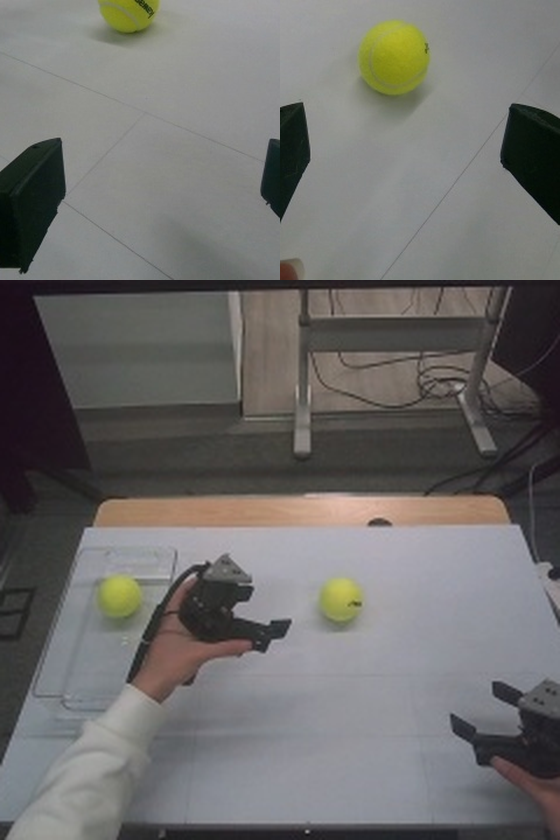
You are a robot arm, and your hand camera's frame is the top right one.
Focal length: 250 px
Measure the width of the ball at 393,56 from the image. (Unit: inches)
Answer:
I'd put it at 2.5 inches.
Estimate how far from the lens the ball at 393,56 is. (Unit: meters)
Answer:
I'd say 0.207 meters.
